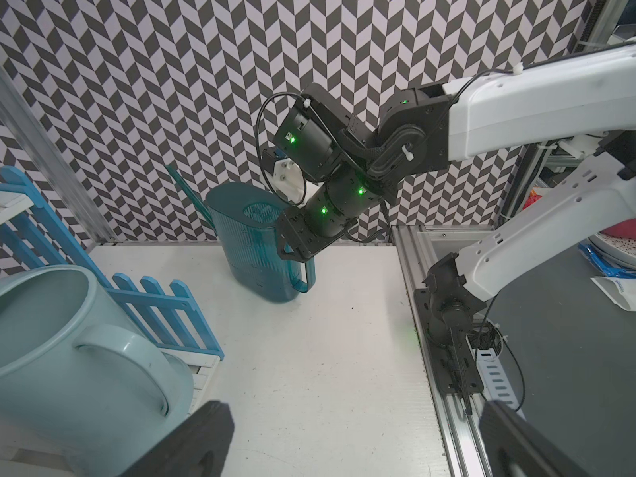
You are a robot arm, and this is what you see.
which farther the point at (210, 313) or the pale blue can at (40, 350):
point at (210, 313)
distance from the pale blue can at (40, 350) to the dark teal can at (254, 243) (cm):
26.0
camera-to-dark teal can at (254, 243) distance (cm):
43.4
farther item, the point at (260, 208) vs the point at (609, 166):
point at (260, 208)
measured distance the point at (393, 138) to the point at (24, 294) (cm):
35.6
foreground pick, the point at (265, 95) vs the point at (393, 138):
point at (393, 138)
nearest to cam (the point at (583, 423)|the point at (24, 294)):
point at (24, 294)
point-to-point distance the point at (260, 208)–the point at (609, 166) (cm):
44.3
